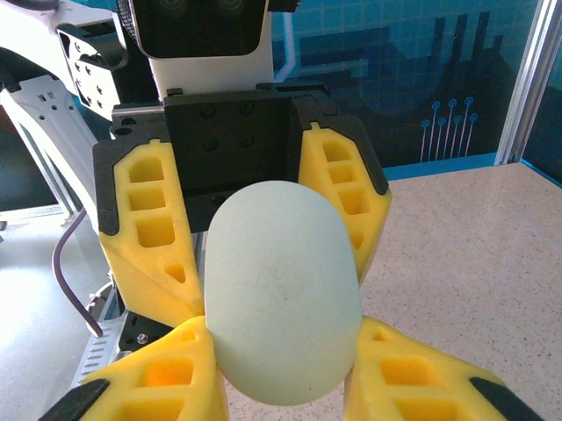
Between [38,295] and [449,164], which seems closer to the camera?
[38,295]

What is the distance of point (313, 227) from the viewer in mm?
95

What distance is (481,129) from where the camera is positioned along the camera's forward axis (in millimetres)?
795

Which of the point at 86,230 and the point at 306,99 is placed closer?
the point at 306,99

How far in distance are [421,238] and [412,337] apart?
207mm

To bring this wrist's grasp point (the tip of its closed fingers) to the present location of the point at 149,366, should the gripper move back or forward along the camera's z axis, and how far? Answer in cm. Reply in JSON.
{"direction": "back", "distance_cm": 2.5}

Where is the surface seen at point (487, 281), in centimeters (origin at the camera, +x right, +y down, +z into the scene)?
(30.1, 9.8, 49.9)

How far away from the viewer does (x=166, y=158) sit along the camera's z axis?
11.9 cm

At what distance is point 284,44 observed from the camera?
2.152ft

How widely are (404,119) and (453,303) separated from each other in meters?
0.44

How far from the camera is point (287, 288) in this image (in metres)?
0.09

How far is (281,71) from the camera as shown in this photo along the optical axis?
0.68 metres

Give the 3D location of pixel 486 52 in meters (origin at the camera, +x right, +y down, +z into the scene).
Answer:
(0.422, -0.334, 0.700)

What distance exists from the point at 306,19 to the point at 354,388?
0.70 metres

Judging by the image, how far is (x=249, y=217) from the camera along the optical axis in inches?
3.76

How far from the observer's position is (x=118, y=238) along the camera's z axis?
4.01 inches

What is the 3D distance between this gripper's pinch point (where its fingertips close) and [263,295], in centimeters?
1.7

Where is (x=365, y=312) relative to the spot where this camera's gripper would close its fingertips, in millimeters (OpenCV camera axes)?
(114, 102, 383)

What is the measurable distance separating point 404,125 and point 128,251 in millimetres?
773

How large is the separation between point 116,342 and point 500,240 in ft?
2.02

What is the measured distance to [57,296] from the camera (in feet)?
1.86

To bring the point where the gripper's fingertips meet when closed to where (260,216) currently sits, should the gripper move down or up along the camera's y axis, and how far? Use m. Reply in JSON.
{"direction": "up", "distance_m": 0.034}

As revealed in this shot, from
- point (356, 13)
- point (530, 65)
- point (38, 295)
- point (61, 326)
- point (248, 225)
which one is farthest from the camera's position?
point (530, 65)

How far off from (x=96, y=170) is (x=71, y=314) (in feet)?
1.72

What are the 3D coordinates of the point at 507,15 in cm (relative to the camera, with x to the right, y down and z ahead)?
(43.9, -38.8, 66.4)

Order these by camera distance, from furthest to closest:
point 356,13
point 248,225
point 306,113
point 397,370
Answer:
point 356,13 → point 306,113 → point 248,225 → point 397,370

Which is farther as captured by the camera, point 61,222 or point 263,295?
point 61,222
